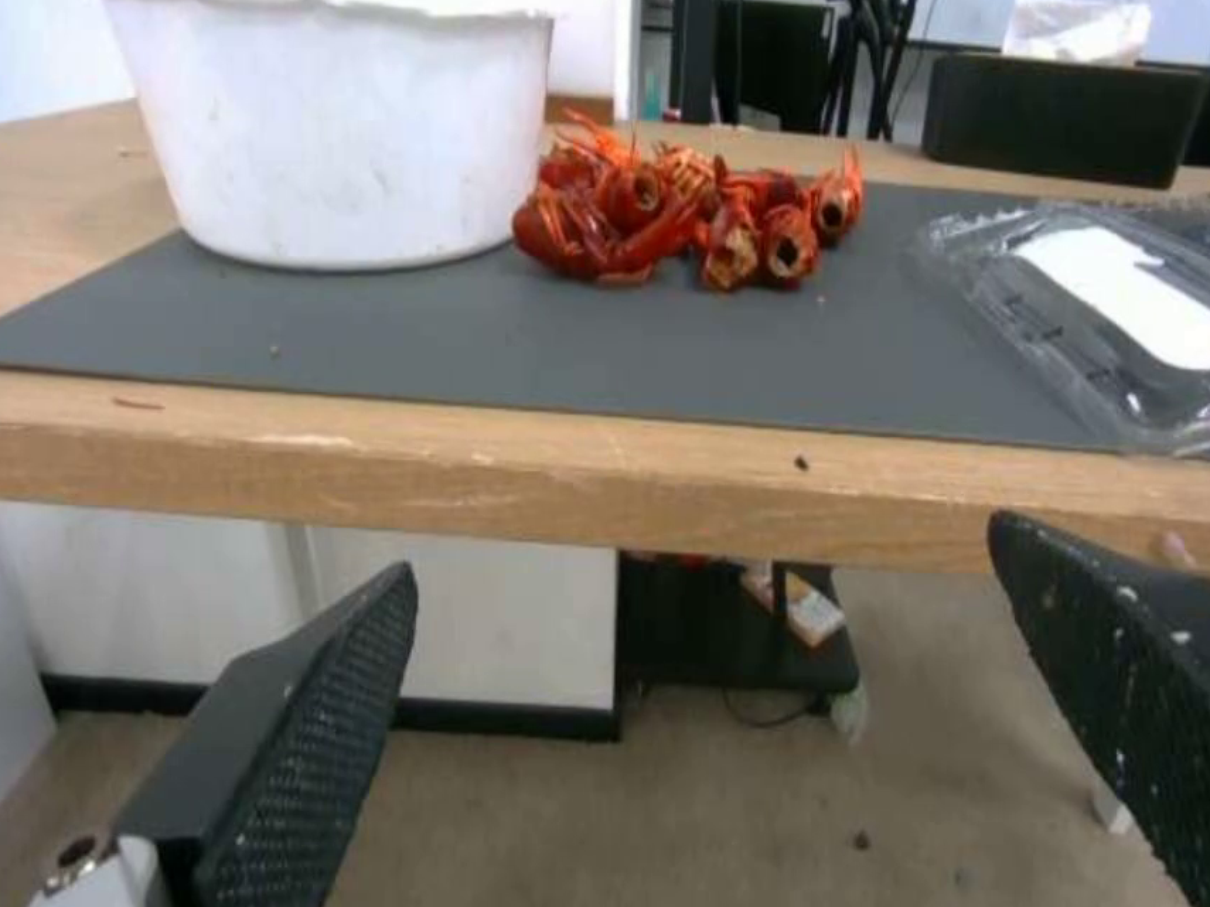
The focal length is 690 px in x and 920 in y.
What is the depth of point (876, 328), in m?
0.308
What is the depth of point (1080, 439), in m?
0.241
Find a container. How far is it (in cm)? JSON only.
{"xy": [341, 128], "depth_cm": 28.7}
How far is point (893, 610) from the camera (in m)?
1.449
